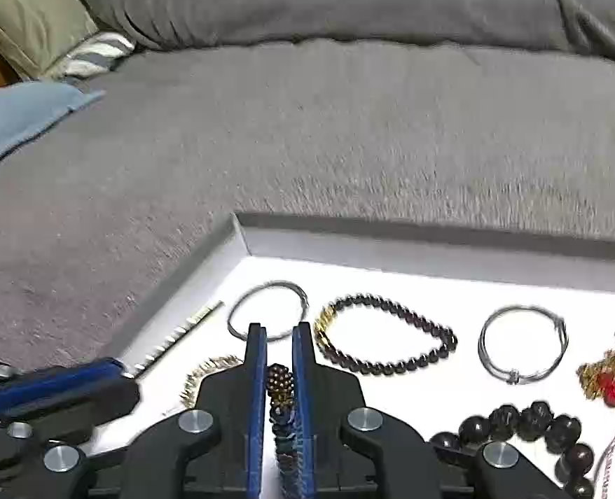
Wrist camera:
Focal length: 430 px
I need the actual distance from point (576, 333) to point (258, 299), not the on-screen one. 0.183 meters.
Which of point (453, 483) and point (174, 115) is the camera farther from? Point (174, 115).
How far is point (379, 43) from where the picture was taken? 0.643 meters.
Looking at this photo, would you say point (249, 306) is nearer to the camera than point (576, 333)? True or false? False.
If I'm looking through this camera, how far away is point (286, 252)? 0.280 meters.
